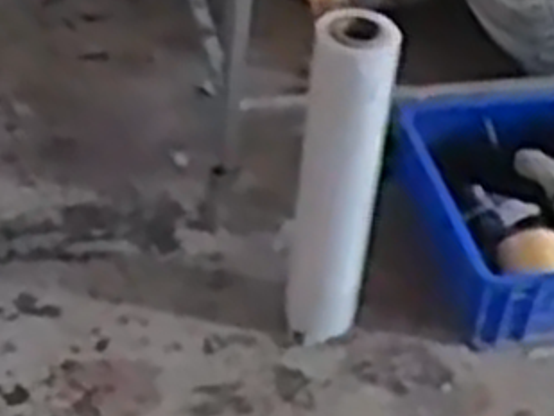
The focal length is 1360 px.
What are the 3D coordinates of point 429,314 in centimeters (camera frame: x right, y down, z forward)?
(22.7, 15.9, 204.1)

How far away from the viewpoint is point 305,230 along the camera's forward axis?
195.9 centimetres

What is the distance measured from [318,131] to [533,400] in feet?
1.640

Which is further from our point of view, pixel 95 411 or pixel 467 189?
pixel 467 189

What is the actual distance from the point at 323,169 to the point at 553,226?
1.360ft

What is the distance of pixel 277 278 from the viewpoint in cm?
211.2

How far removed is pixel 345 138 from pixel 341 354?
0.349m

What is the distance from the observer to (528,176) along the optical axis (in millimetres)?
2143

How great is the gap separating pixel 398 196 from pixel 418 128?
16.4 cm

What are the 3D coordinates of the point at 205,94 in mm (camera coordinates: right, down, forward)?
(-136, -216, 2576)

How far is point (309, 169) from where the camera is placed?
188.9 centimetres

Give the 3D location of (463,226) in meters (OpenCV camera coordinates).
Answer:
(0.282, 0.028, 2.063)

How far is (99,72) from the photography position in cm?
259.3

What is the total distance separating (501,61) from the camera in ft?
8.204

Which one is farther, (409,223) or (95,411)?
(409,223)

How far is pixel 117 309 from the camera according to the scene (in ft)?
6.694

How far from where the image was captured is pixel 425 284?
2.055 metres

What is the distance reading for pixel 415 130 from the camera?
7.443 ft

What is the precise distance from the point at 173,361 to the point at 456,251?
17.71 inches

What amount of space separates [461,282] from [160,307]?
0.455 meters
